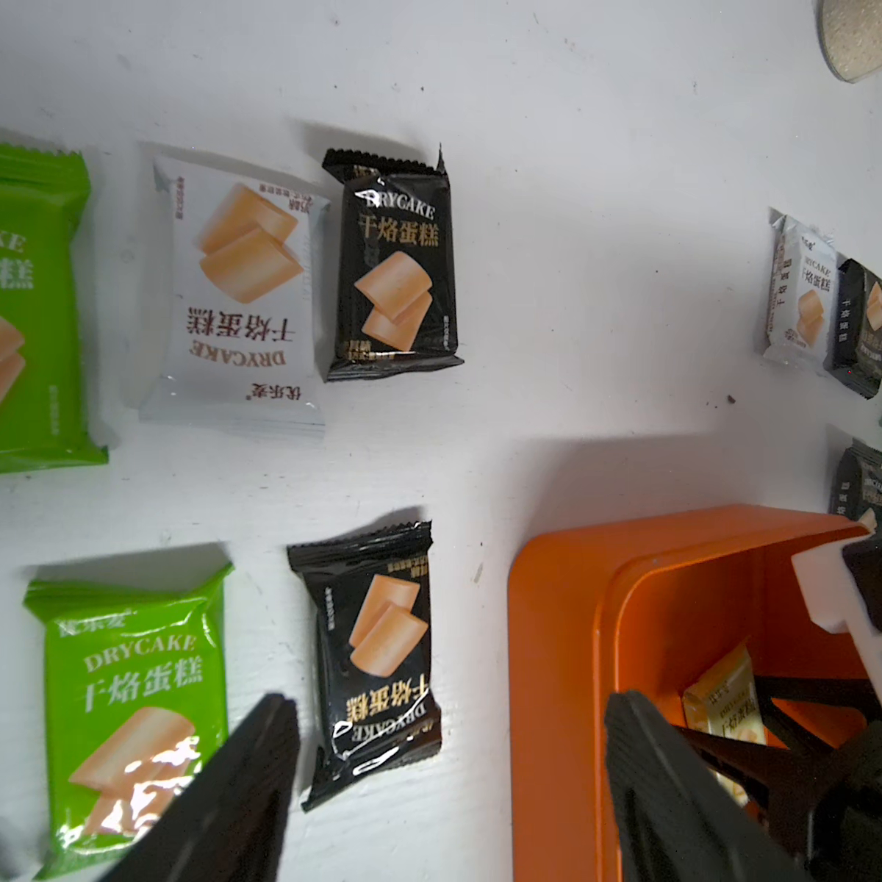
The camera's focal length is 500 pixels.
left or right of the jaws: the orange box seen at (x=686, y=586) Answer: right
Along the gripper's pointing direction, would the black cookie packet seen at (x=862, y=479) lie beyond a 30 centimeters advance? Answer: No.
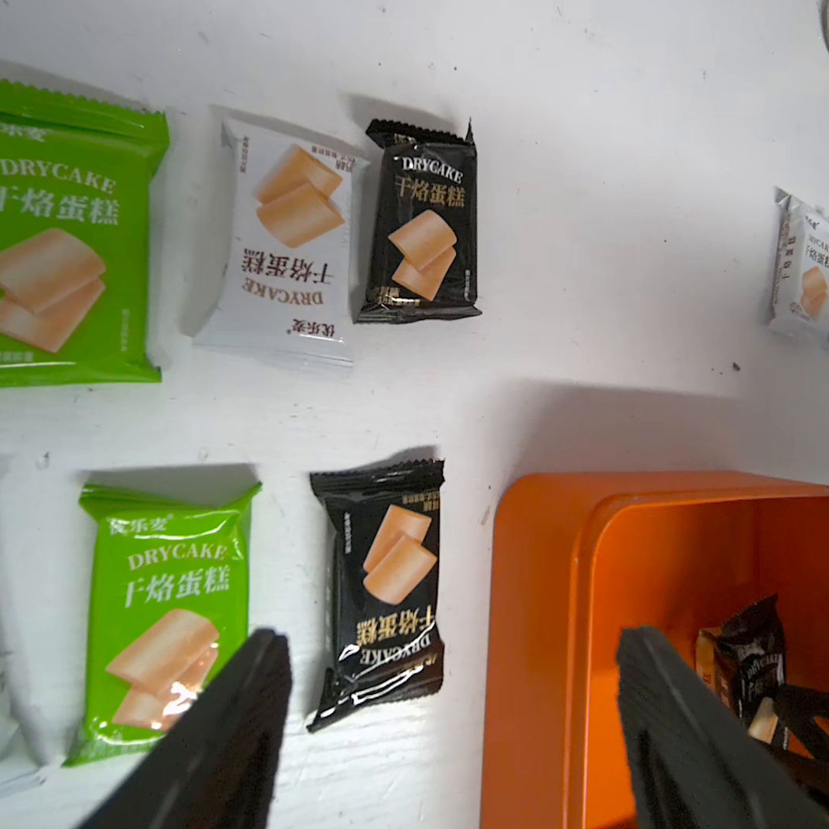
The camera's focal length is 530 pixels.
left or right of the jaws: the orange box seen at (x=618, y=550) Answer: right
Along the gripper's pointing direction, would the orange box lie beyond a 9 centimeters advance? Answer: Yes.
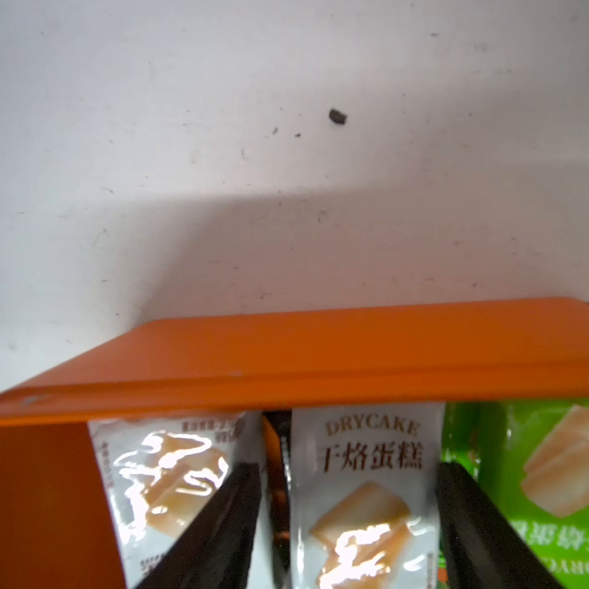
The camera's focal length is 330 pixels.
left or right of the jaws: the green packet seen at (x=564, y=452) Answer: right
